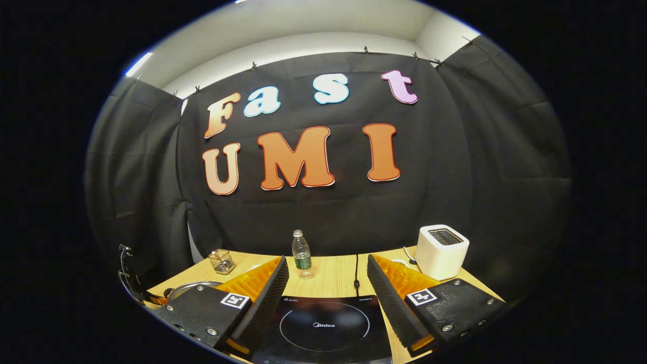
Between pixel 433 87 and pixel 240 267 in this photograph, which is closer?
pixel 240 267

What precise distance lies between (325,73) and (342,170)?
0.643 metres

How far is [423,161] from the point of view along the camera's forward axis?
71.2cm

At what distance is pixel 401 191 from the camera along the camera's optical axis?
74.2 centimetres

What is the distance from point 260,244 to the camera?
84.2cm

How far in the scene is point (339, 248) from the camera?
2.632 feet

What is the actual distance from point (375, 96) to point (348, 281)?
3.123 feet

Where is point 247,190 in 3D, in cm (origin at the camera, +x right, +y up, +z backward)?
(-40.5, -4.8, -80.6)

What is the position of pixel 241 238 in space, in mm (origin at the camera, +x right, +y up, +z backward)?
(-502, -384, -851)

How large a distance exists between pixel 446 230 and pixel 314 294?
52.0 centimetres

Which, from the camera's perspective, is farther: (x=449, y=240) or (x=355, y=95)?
(x=355, y=95)

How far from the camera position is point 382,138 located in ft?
2.355

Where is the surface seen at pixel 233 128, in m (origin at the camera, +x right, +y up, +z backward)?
(-0.513, 0.347, -0.788)

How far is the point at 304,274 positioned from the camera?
1.707 ft

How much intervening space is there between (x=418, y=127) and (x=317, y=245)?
88.1 centimetres

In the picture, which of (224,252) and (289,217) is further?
(289,217)

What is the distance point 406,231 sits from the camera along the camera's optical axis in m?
0.764

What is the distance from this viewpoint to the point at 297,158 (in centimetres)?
76.2

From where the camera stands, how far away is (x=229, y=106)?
0.785 meters

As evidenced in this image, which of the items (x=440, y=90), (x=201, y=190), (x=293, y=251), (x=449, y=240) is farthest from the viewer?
(x=201, y=190)

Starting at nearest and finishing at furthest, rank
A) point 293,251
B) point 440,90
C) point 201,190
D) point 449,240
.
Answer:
point 449,240, point 293,251, point 440,90, point 201,190

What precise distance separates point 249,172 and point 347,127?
55.6 centimetres

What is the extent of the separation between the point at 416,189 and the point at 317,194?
0.502 m
